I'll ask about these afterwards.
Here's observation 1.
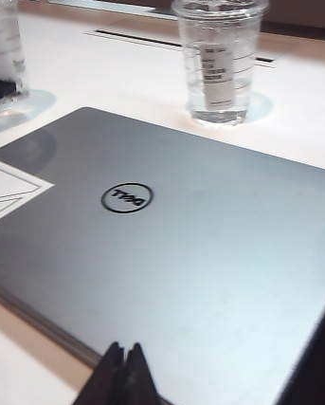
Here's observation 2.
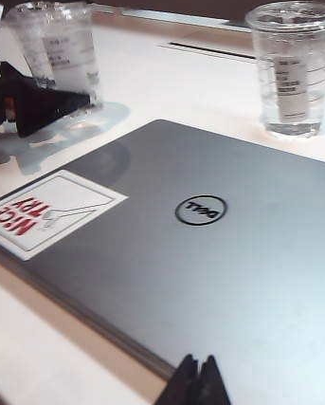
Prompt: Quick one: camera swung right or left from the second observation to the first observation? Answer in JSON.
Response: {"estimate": "right"}

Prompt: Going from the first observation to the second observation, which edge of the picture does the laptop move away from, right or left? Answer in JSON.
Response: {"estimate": "left"}

